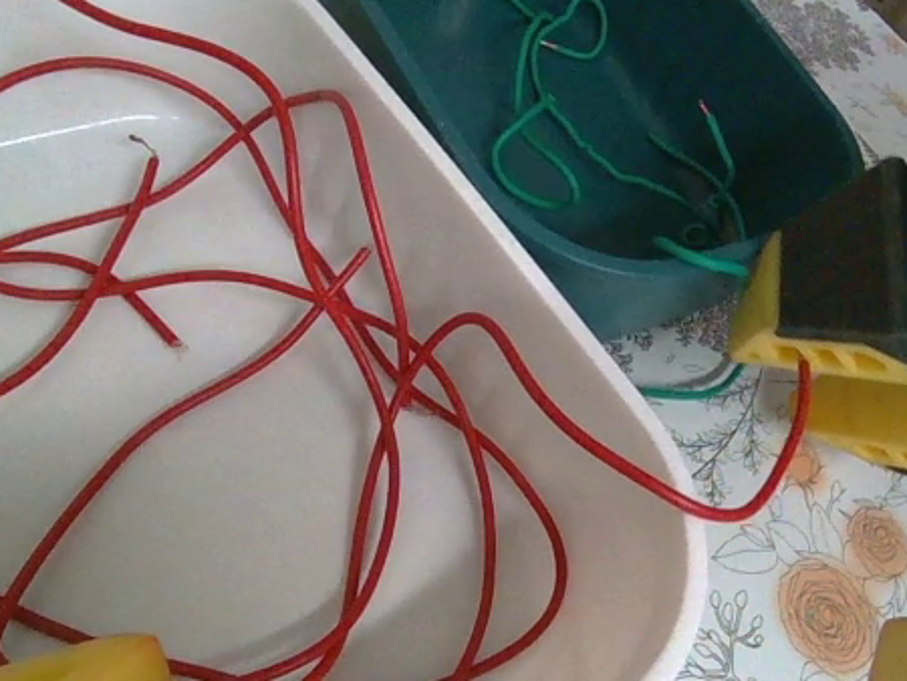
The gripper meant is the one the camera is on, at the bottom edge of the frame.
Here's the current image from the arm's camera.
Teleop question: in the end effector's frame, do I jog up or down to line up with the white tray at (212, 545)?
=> down
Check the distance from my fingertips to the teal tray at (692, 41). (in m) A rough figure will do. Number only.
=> 0.30
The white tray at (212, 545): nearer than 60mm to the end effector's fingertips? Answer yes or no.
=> No.
